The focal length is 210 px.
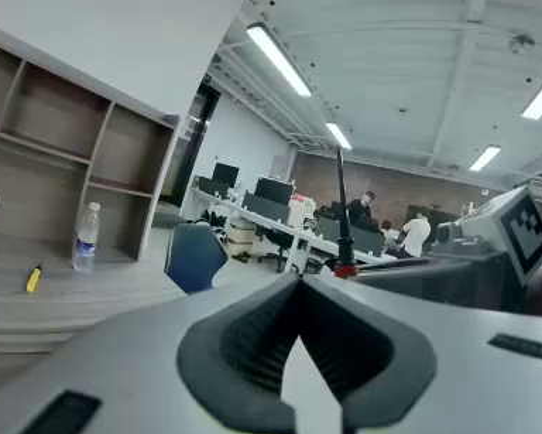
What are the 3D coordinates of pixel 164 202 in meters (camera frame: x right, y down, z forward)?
(-1.857, -0.200, 3.591)

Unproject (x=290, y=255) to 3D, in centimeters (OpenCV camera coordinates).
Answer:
(23.7, 48.9, 273.6)

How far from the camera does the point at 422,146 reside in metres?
3.43

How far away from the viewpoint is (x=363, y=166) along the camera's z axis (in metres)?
4.46

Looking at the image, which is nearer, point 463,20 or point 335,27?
point 463,20

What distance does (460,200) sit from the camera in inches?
135.55

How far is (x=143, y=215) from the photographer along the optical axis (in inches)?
31.88

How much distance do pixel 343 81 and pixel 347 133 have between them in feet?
5.52

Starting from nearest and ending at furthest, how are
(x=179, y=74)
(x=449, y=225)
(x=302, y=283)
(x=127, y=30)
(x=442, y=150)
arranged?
(x=302, y=283) < (x=449, y=225) < (x=127, y=30) < (x=179, y=74) < (x=442, y=150)

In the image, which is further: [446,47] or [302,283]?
[446,47]

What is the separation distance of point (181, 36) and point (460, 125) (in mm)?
3657

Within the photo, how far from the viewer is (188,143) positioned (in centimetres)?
363.4

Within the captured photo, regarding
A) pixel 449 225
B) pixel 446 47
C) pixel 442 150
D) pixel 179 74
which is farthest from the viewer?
pixel 442 150

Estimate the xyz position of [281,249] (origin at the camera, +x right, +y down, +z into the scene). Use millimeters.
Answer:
(163, 517, 3415)

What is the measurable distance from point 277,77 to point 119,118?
2906 millimetres

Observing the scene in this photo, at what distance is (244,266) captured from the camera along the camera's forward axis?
10.328ft

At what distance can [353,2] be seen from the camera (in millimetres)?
1188

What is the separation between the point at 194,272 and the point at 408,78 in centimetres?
291.8

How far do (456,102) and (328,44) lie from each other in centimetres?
167.3

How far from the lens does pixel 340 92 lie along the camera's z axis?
276.9 centimetres

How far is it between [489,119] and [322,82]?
2504 mm

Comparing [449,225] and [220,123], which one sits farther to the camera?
[220,123]

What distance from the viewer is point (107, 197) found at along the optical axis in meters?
0.76
